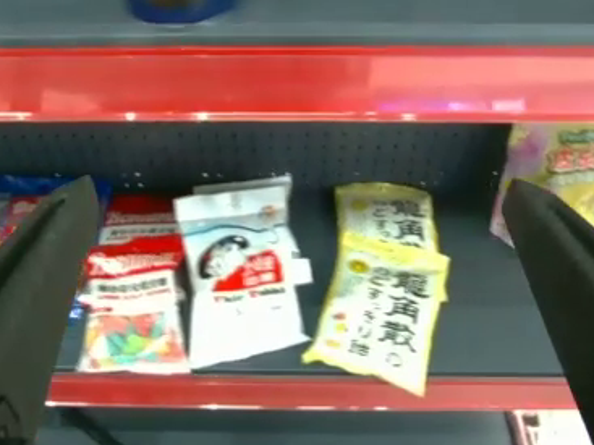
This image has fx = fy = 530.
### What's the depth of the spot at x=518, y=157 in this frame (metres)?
0.686 metres

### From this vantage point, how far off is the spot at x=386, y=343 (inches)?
24.1 inches

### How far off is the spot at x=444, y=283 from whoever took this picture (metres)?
0.696 metres

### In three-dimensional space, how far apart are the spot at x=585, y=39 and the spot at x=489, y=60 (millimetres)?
49 millimetres

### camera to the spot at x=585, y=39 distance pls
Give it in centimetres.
28.9 centimetres

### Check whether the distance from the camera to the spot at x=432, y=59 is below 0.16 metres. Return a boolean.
false

